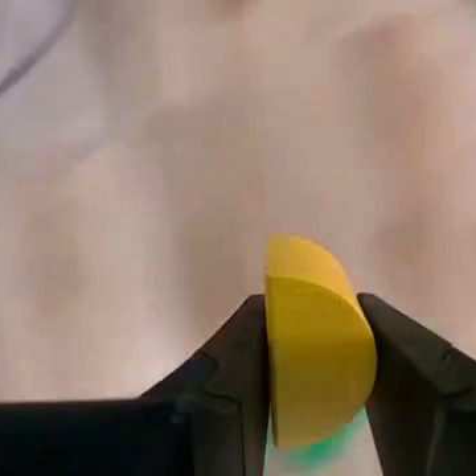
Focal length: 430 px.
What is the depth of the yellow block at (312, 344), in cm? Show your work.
Real span ~ 2.1 cm
Edge pixels: (268, 347), (375, 341)
Span in pixels = sqrt((375 - 268)**2 + (347 - 341)**2) = 107 px
Depth = focal length * real span / span in pixels = 430 * 2.1 / 107 = 8.4 cm
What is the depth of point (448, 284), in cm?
25.3
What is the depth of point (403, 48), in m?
0.258
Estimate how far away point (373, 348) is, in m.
0.084
